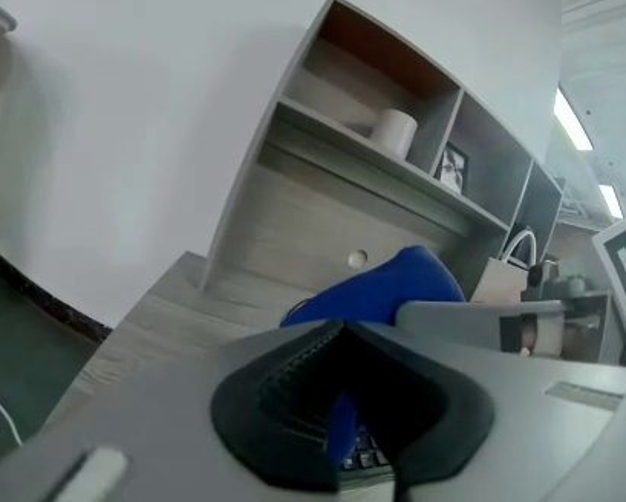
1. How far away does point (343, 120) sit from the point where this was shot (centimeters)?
45
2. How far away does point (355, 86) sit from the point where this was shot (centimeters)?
43
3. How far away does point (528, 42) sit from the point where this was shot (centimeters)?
44
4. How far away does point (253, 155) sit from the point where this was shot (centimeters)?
33
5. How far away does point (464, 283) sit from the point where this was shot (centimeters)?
57
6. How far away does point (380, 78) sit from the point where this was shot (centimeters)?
43
